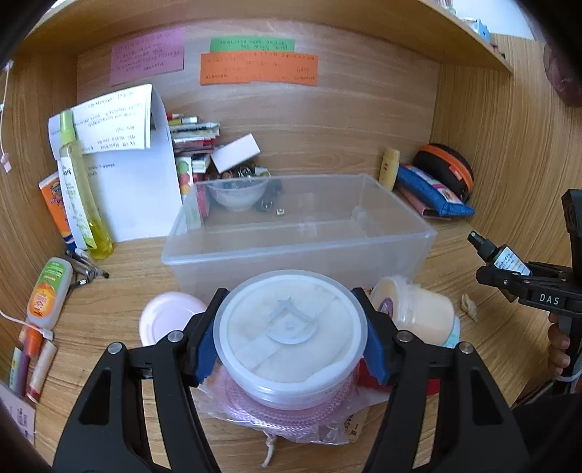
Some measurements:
**How far is the spot at pixel (451, 268) located from the spot at pixel (268, 386)? (Unit: millimeters)**
315

**What's the camera depth reading for the spot at pixel (132, 346)? (Unit: millimeters)**
153

**How much is the distance from the spot at pixel (322, 166) to the spot at pixel (132, 346)? (Unit: millimeters)**
436

**Is the spot at pixel (341, 177) more distant from the camera than 500 mm?**
nope

**Tell me if the spot at pixel (268, 386) is nearer to the camera than 100 mm.**
yep

